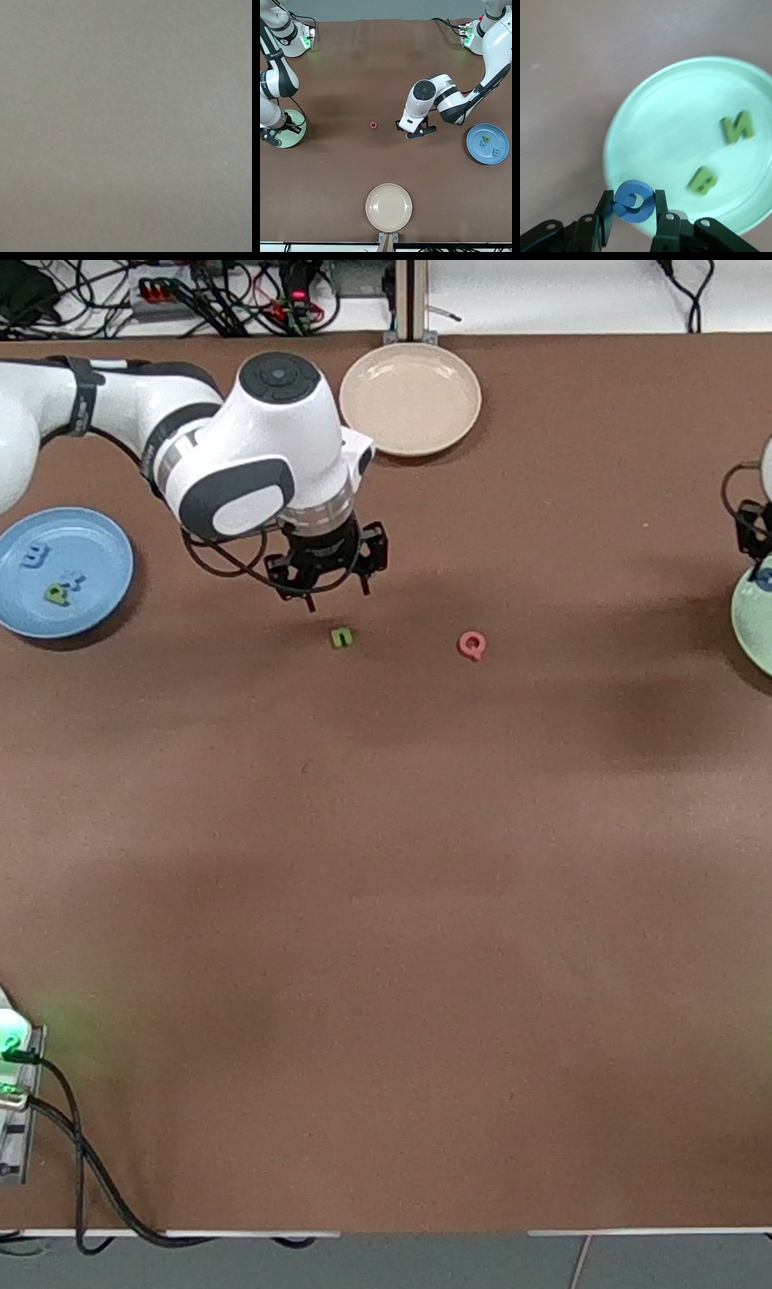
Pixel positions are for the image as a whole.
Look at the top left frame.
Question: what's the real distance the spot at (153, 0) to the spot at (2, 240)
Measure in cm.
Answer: 11.6

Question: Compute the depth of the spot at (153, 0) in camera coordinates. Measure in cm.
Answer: 20.5

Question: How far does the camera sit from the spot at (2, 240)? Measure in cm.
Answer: 19.9

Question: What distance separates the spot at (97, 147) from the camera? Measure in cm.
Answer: 20.4

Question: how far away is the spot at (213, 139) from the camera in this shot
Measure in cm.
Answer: 21.0

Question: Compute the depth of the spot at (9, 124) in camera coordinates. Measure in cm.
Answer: 19.9

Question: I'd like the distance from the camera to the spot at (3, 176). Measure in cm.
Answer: 19.9

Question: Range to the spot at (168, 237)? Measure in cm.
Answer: 20.8

